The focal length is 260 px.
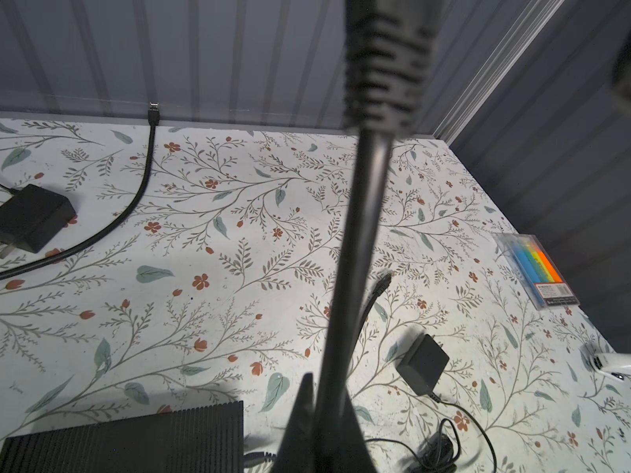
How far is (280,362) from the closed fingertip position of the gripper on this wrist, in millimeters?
184

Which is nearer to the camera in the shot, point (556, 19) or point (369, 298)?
point (369, 298)

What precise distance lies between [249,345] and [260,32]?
38.1 cm

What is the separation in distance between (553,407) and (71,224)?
1.955ft

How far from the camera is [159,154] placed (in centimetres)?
35.2

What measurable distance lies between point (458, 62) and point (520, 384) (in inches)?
21.86

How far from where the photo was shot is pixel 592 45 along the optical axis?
0.45m

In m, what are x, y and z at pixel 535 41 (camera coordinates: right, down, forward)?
(0.437, -0.361, 0.515)

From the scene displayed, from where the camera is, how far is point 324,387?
0.06m

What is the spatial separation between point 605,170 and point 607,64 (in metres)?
0.17

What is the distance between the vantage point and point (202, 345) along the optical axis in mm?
250

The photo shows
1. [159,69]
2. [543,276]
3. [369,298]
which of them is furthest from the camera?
[543,276]

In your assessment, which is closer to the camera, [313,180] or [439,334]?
[439,334]

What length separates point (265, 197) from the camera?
0.37 metres

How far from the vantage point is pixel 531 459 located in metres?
0.29

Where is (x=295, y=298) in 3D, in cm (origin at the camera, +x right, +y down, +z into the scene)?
(-2.2, 6.7, 30.4)

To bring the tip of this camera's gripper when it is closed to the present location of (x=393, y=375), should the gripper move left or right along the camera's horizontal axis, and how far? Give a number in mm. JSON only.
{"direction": "right", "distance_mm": 85}

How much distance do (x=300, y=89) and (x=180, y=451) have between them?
0.47 meters

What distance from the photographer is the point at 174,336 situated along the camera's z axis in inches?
9.69

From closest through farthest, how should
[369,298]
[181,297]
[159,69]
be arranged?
[181,297] < [369,298] < [159,69]

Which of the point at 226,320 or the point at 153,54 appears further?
the point at 153,54

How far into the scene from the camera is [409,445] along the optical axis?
0.26 m

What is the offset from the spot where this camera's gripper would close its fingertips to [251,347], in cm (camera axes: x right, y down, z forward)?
(-6.3, 5.1, 16.7)

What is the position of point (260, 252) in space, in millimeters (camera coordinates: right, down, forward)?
(-66, 18, 322)

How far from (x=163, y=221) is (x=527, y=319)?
533 mm

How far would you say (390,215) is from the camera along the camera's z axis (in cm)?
43.7

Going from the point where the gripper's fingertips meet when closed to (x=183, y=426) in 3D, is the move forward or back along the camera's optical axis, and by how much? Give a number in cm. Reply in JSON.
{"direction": "forward", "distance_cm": 10.0}
